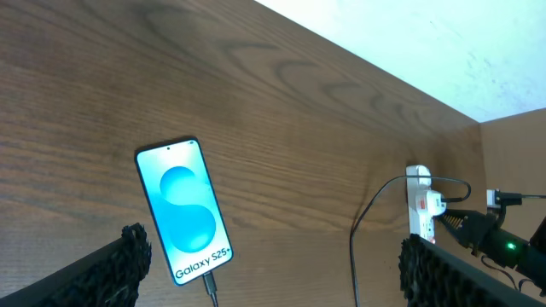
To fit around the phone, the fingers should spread 7.3 cm.
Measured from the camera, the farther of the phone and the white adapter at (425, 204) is the white adapter.
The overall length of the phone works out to 15.9 cm.
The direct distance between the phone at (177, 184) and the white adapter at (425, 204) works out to 46.8 cm.
